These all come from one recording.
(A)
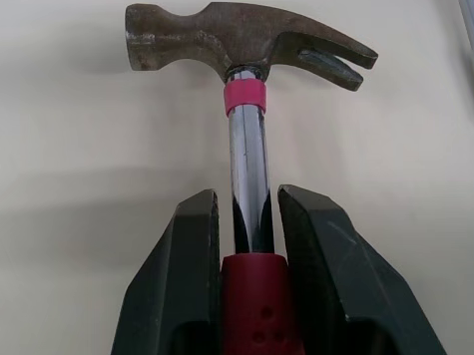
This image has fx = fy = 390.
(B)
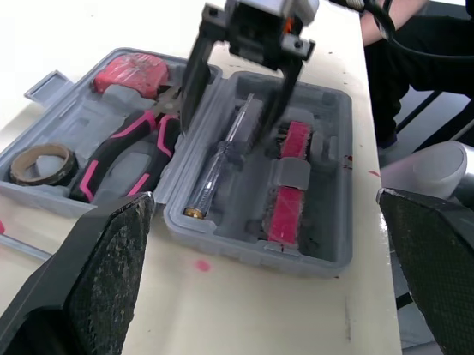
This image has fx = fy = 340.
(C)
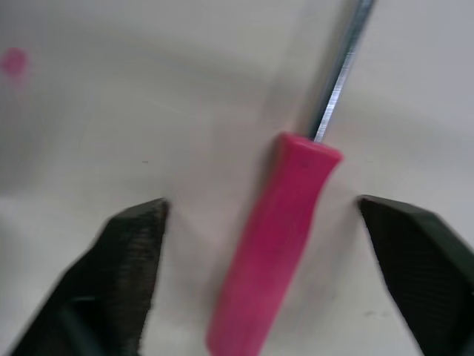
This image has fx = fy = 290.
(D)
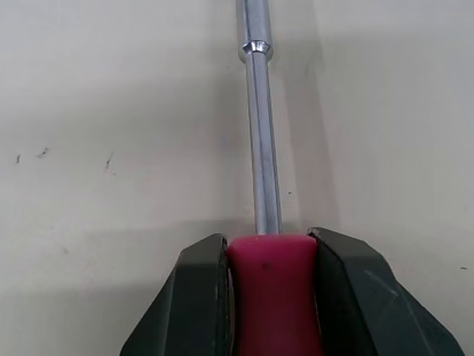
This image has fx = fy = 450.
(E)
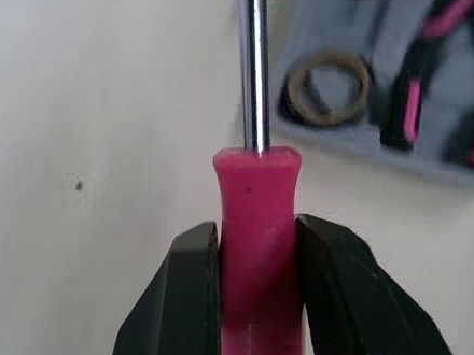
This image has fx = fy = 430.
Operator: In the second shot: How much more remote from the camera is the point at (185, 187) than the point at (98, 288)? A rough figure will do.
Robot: The point at (185, 187) is 159 mm farther back.
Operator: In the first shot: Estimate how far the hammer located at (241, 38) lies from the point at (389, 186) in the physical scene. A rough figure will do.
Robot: It comes to 68 mm.
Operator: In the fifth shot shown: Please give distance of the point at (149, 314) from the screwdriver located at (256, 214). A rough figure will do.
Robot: roughly 33 mm
